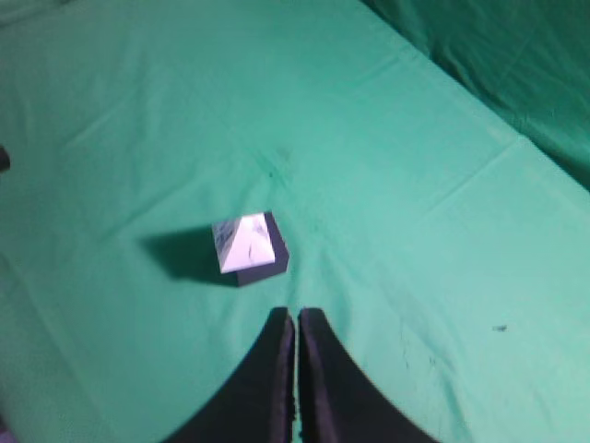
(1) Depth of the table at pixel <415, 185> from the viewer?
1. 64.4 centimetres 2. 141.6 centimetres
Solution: 1.
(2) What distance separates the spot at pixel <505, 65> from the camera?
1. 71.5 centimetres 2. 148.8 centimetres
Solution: 1.
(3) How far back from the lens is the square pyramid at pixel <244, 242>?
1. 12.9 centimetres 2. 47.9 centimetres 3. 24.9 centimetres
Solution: 2.
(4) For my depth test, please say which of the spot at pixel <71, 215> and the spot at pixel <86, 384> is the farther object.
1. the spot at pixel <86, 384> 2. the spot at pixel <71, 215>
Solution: 2.
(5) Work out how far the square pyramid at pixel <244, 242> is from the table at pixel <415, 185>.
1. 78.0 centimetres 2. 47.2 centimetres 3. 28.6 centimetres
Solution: 3.
